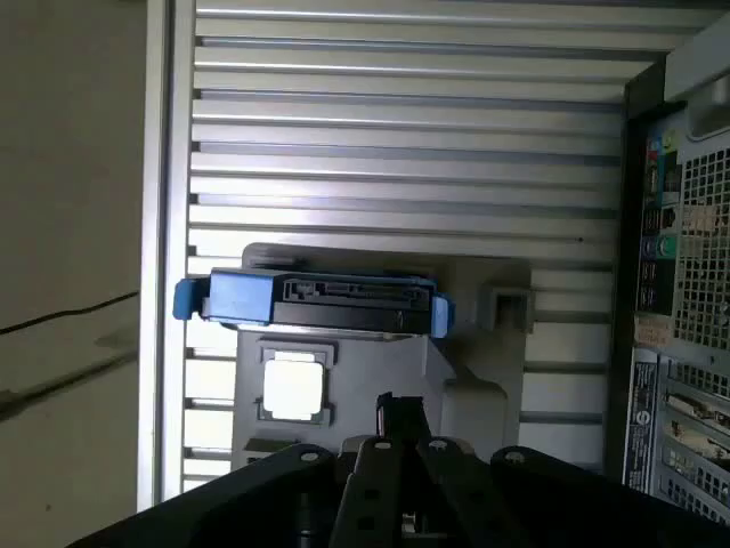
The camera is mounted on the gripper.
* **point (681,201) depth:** 10.8 inches
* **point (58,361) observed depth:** 44.8 inches
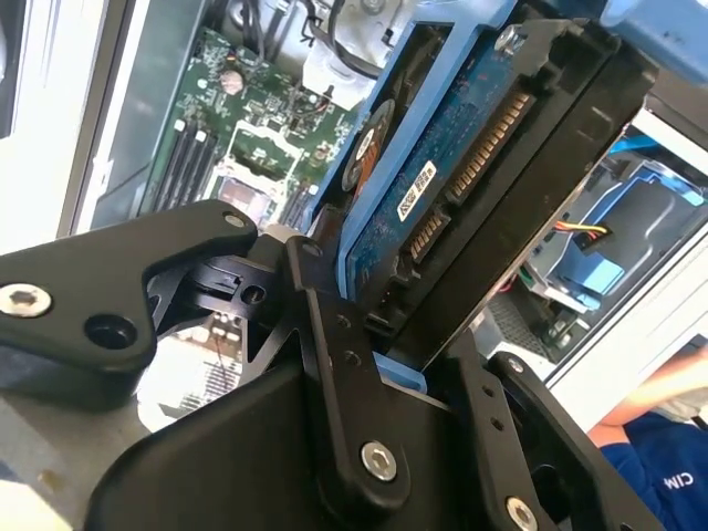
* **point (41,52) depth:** 16.2 inches
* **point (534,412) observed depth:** 4.2 inches
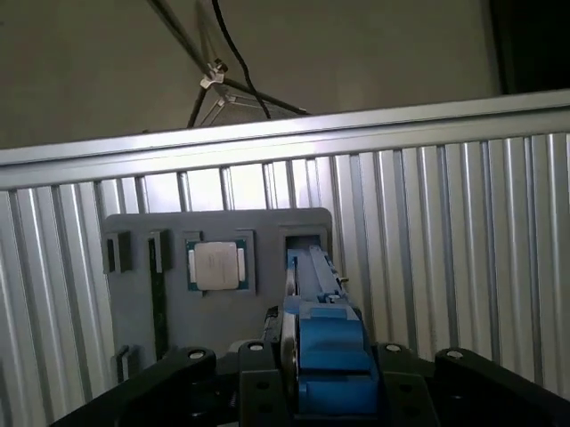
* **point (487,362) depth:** 4.1 inches
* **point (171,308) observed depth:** 12.6 inches
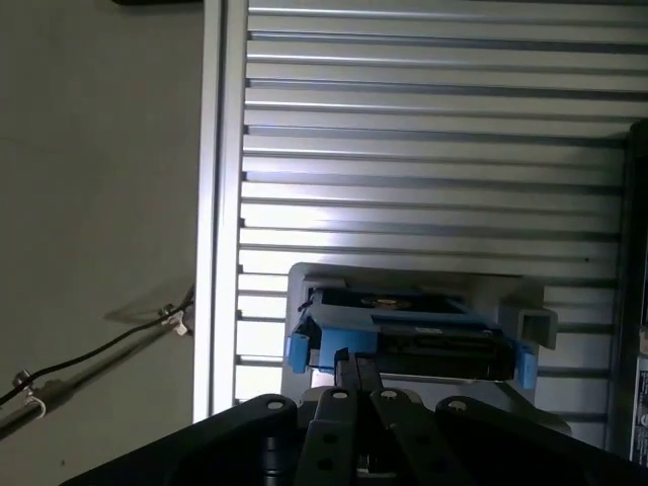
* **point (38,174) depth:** 42.8 inches
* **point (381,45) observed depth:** 13.2 inches
